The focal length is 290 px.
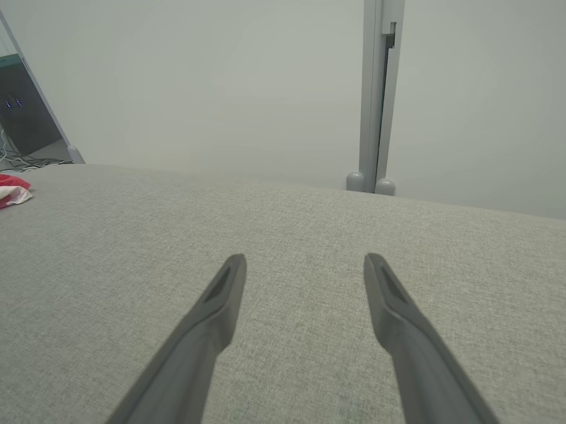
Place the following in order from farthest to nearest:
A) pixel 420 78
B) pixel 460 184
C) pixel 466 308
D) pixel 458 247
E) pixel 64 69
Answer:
1. pixel 64 69
2. pixel 460 184
3. pixel 420 78
4. pixel 458 247
5. pixel 466 308

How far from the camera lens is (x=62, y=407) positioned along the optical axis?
0.147 m

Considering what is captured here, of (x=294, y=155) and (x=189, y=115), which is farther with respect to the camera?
(x=189, y=115)

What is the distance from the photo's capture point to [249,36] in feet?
1.918

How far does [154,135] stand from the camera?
848 mm

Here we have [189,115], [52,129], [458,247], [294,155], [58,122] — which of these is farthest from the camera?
[52,129]

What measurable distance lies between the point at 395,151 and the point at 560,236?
0.363 meters

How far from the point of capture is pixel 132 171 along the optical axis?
465mm

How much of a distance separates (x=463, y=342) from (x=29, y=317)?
0.283m

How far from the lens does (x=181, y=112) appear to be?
0.757 metres

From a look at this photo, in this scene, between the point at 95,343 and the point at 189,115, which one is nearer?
the point at 95,343

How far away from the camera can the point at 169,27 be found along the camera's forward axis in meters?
0.649

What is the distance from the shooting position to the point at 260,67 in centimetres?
60.8

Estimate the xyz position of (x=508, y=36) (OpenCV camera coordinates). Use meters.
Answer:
(0.317, -0.249, 0.401)

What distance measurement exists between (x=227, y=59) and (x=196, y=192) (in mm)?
398

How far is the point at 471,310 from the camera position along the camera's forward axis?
0.167 m

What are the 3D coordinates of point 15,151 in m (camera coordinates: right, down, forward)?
(-1.599, -0.360, 1.799)

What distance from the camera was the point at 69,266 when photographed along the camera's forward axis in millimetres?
248

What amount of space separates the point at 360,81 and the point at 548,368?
516mm

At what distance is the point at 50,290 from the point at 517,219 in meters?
0.401

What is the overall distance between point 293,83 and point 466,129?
32.9 centimetres

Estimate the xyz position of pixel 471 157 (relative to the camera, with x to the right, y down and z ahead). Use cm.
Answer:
(33.3, -9.7, 50.3)

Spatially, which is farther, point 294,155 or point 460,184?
point 294,155
